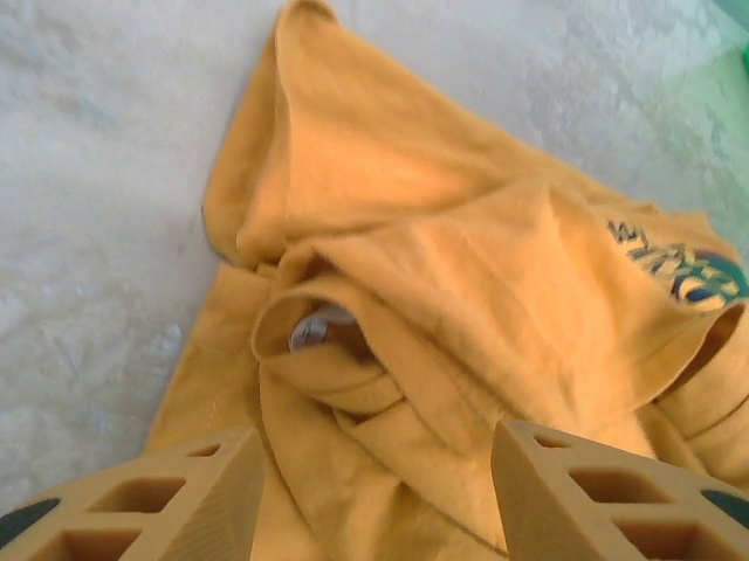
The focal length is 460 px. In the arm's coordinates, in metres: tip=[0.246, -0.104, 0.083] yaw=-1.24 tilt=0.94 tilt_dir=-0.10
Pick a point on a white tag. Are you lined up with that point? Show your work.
White tag: pixel (310, 332)
Going straight down, the gripper lands at: (283, 446)
Error right in the picture ≈ 0.000 m
Error up in the picture ≈ 0.032 m
Picture right, in the arm's axes = (cos(yaw), sin(yaw)) = (cos(-1.24), sin(-1.24)) = (0.325, -0.946)
Picture up, in the arm's axes = (-sin(yaw), cos(yaw)) = (0.946, 0.325)
Move = error right · picture right + error up · picture up = 0.000 · (0.325, -0.946) + 0.032 · (0.946, 0.325) = (0.030, 0.010) m
New position = tip + move = (0.246, -0.104) + (0.030, 0.010) = (0.276, -0.094) m
Length of the move = √(0.030² + 0.010²) = 0.032 m
Lined up (within 0.02 m)? 0.032 ≥ 0.02, so no
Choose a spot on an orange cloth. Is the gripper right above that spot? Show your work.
Orange cloth: pixel (430, 283)
Going straight down, the gripper lands at: (283, 446)
Error right in the picture ≈ 0.028 m
Error up in the picture ≈ 0.045 m
Picture right, in the arm's axes = (cos(yaw), sin(yaw)) = (cos(-1.24), sin(-1.24)) = (0.325, -0.946)
Picture up, in the arm's axes = (-sin(yaw), cos(yaw)) = (0.946, 0.325)
Move = error right · picture right + error up · picture up = 0.028 · (0.325, -0.946) + 0.045 · (0.946, 0.325) = (0.052, -0.012) m
New position = tip + move = (0.246, -0.104) + (0.052, -0.012) = (0.298, -0.116) m
Length of the move = √(0.052² + (-0.012)²) = 0.053 m
Lined up (within 0.02 m)? 0.053 ≥ 0.02, so no
